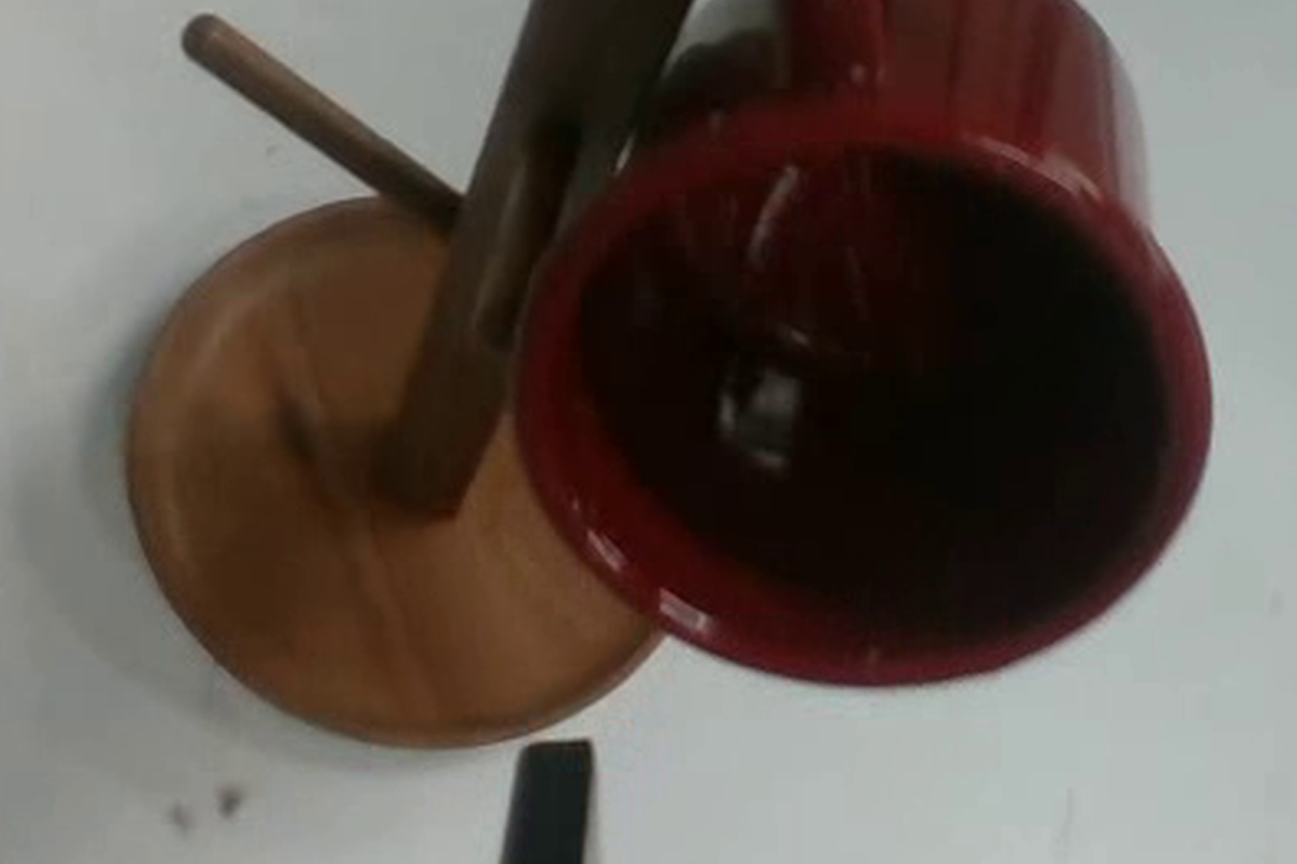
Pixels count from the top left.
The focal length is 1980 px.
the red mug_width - 4 in
